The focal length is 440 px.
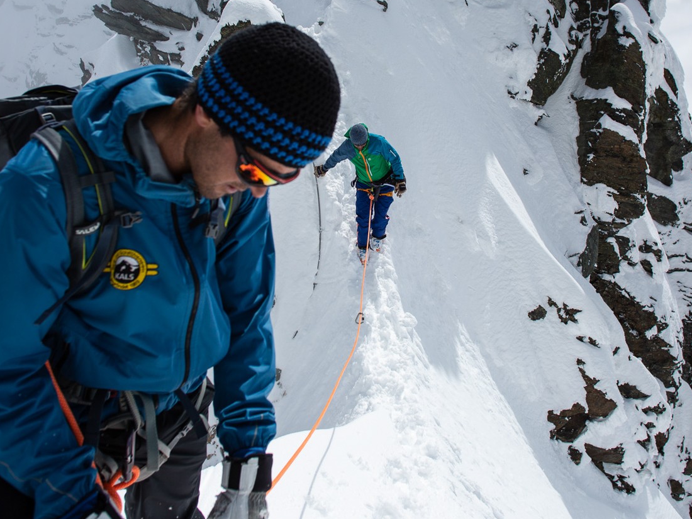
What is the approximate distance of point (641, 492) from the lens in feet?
37.6

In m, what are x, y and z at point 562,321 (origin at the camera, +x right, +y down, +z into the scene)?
(5.20, 1.47, 10.42)

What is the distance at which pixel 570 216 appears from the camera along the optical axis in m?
13.6

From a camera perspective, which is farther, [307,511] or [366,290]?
[366,290]

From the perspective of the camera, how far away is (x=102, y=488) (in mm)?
1542

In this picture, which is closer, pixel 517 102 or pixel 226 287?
pixel 226 287

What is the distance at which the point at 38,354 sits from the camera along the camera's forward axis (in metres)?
1.38

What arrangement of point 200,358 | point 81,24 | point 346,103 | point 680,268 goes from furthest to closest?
point 81,24 → point 680,268 → point 346,103 → point 200,358

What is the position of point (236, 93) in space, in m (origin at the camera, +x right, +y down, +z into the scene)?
(-0.34, -0.53, 1.41)

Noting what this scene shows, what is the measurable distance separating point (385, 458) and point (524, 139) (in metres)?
13.3

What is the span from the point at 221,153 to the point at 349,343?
15.6ft

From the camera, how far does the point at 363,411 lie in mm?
4976

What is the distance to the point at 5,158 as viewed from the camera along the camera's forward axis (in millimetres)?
1536

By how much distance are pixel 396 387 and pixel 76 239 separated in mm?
4657

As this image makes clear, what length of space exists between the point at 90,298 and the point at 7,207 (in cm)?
42

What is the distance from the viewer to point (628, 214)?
47.2ft

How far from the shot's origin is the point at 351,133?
6.43 metres

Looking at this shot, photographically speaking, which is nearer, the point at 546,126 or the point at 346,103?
the point at 346,103

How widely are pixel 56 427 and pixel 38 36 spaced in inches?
3226

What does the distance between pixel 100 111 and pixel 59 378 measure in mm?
950

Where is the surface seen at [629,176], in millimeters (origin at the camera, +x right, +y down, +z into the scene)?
(9645, -2820, 14502)

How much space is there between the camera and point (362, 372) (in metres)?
5.51

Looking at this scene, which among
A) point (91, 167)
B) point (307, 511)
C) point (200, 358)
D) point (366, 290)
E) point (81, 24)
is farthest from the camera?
point (81, 24)
